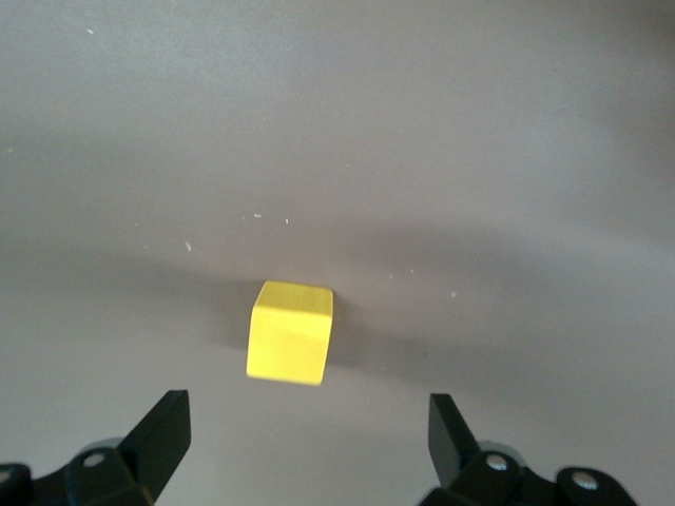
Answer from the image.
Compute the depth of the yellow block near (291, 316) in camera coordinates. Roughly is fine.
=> 25 centimeters
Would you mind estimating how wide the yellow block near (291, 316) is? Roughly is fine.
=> 5 centimeters
